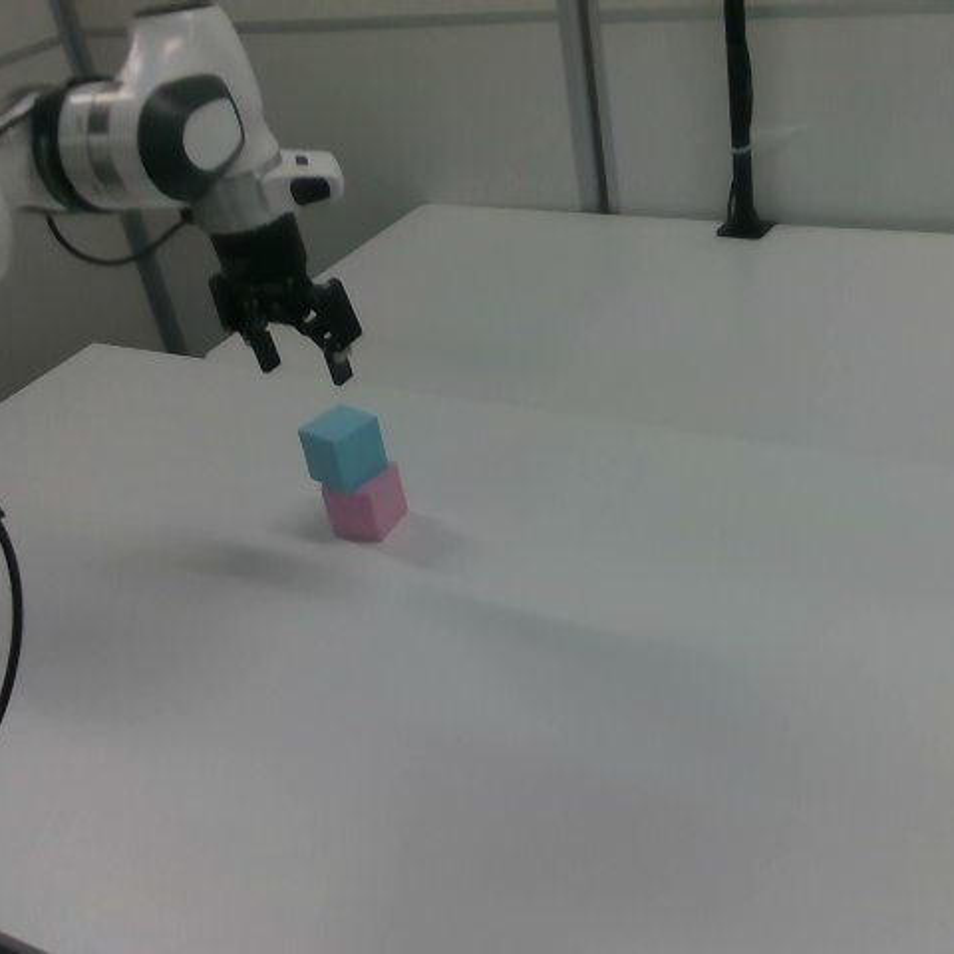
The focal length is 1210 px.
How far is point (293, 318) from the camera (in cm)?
108.3
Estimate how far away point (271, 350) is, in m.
1.166
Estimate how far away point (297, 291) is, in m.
1.069
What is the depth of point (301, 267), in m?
1.069
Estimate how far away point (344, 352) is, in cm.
110.8
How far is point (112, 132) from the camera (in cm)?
88.3
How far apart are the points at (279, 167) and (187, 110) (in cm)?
12.8
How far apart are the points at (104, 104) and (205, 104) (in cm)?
7.2
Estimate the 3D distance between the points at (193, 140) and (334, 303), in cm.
20.6
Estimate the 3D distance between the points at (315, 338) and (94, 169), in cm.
25.2
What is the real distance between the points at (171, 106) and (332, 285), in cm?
22.1
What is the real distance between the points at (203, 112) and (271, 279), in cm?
17.8
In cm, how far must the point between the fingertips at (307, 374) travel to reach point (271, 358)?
4.5
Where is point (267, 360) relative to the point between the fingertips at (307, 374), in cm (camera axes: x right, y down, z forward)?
-4.1, -1.4, 1.2
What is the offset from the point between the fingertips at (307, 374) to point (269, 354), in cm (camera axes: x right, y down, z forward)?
-3.9, -2.0, 1.3
